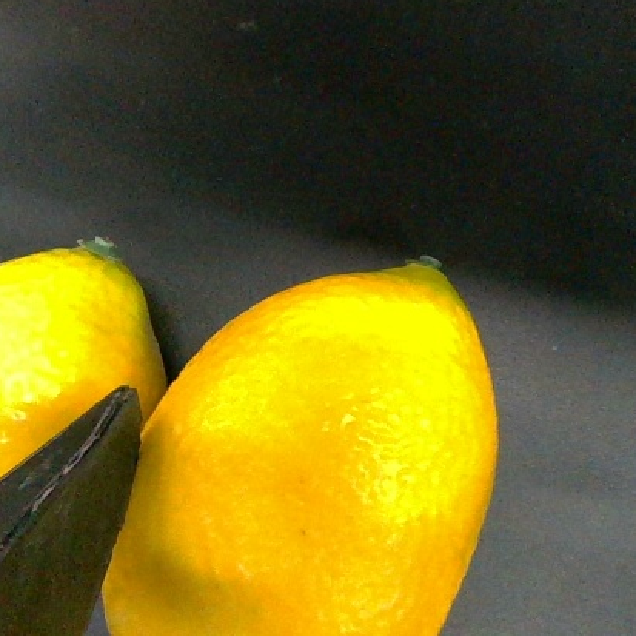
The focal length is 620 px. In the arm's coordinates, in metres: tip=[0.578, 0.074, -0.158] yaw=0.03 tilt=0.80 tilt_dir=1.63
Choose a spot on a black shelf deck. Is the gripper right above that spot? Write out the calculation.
Black shelf deck: at (488, 99)
Going straight down, the gripper lands at: (382, 411)
Offset right in the image ~ 0.028 m
Offset up in the image ~ 0.076 m
Image right, in the arm's axes = (cos(yaw), sin(yaw)) = (cos(0.03), sin(0.03)) = (1.000, 0.030)
Image up, in the arm's axes = (-sin(yaw), cos(yaw)) = (-0.030, 1.000)
Move = offset right * image right + offset up * image up = 0.028 * (1.000, 0.030) + 0.076 * (-0.030, 1.000) = (0.026, 0.077) m
Goal = tip + move = (0.578, 0.074) + (0.026, 0.077) = (0.604, 0.151) m
Distance to move = sqrt(0.026**2 + 0.077**2) = 0.081 m
Lined up (within 0.02 m)? 0.081 >= 0.02, so no
